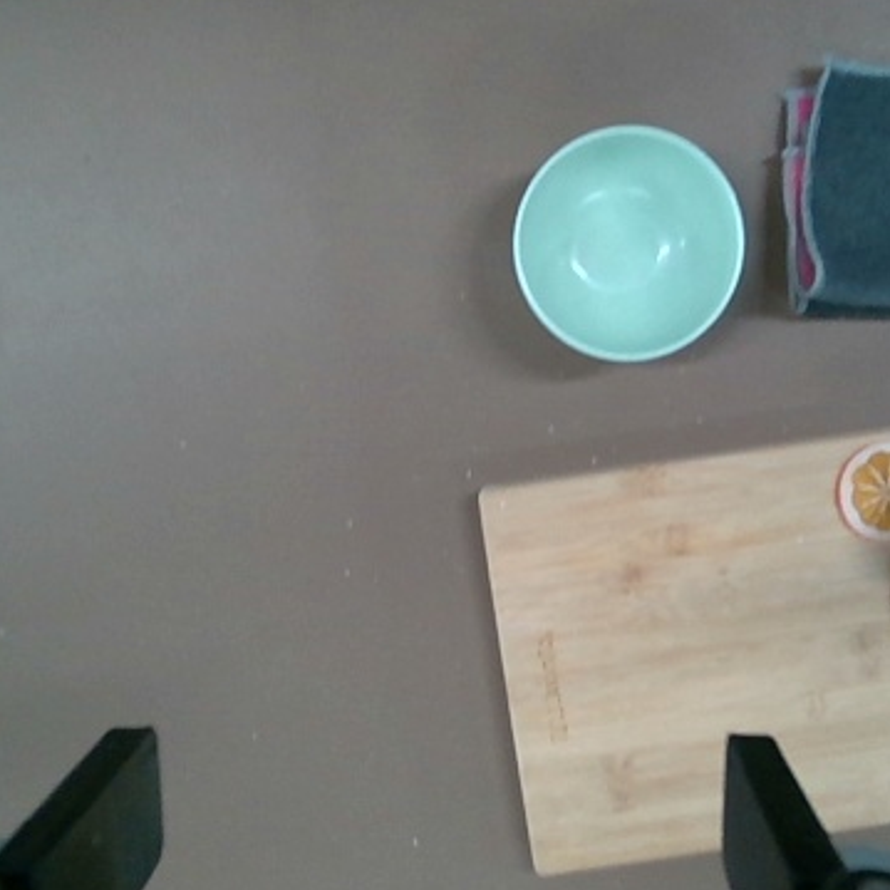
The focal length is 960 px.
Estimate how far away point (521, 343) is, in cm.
55.7
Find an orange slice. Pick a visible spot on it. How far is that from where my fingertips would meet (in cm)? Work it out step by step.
Where the fingertips would meet: pixel (451, 757), depth ≈ 16.4 cm
Orange slice: pixel (886, 479), depth ≈ 55.1 cm
Forward = object depth - fingertip depth = 55.1 - 16.4 = 38.7 cm
Right of the fingertips ≈ 22.5 cm
Down from the fingertips ≈ -1.9 cm
Total distance = √(forward² + right² + down²) = √(38.7² + 22.5² + (-1.9)²) = 44.8 cm
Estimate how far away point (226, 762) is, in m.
0.579
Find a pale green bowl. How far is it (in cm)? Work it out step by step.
Position in the image: (625, 229)
Edges: (628, 127), (628, 360)
Size in pixels = 360 - 127 = 233 px
True size ≈ 12.2 cm
Depth = focal length · true size / size in pixels = 960 · 12.2 / 233 = 50.3 cm
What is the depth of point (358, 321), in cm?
55.3
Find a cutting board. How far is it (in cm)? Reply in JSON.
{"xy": [682, 603], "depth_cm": 56.0}
